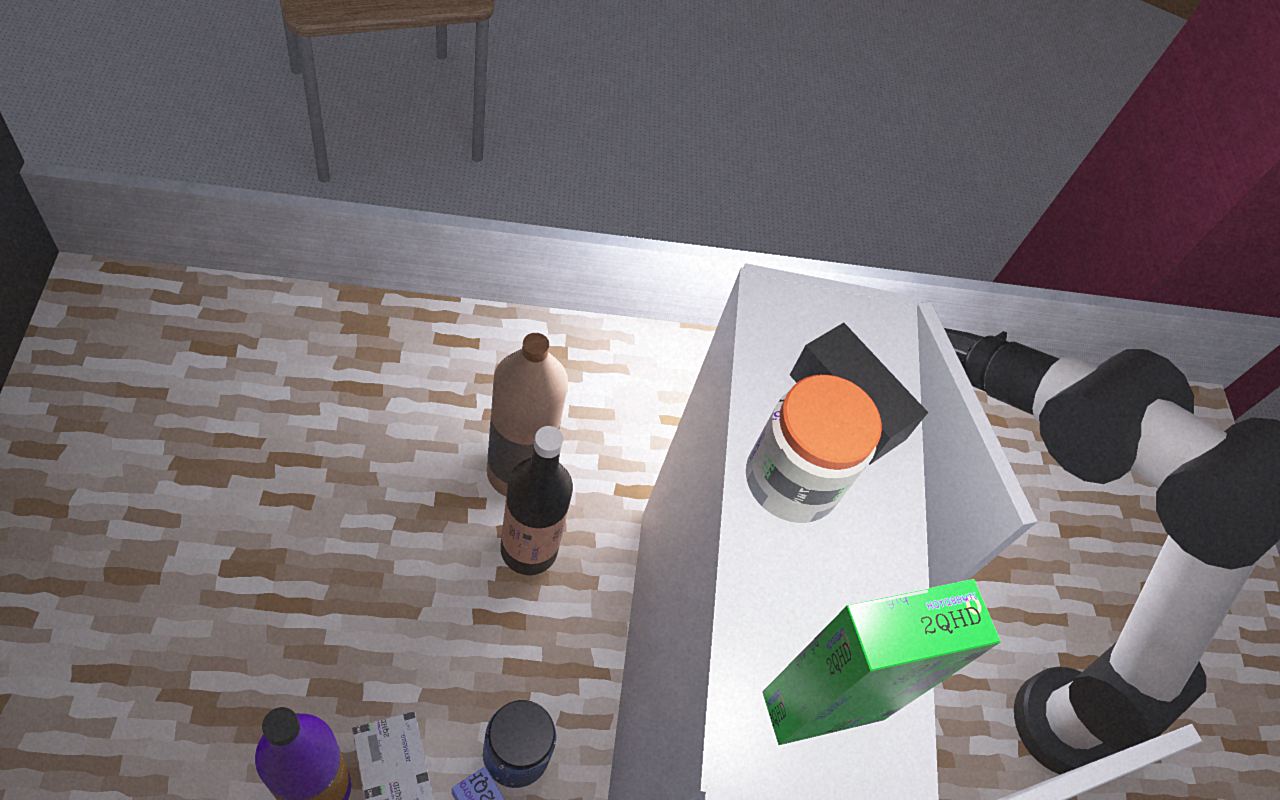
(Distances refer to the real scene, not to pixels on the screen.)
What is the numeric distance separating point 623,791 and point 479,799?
0.582 ft

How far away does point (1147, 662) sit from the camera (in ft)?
3.59

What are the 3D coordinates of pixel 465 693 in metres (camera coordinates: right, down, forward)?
(-0.211, 0.355, 1.221)

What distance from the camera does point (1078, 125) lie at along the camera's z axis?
9.945 feet

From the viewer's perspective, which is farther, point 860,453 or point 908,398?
point 908,398

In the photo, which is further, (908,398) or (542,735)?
(542,735)

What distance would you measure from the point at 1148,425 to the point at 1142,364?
76 millimetres

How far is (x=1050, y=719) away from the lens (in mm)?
1283

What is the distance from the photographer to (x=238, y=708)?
1170 mm

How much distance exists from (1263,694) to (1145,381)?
2.225ft

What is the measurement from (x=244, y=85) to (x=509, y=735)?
206.1cm

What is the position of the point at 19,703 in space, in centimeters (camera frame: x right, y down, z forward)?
(-69.8, 34.1, 113.5)

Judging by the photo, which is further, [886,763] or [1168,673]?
[1168,673]

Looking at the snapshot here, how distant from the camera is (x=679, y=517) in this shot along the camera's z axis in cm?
102.1

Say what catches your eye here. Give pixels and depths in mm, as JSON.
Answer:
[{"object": "box", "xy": [878, 660], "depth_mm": 555}, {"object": "bottle", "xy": [301, 758], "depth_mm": 940}]

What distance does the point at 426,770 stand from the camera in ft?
3.60

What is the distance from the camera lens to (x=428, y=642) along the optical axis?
49.04 inches

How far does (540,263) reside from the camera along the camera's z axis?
1.45 m
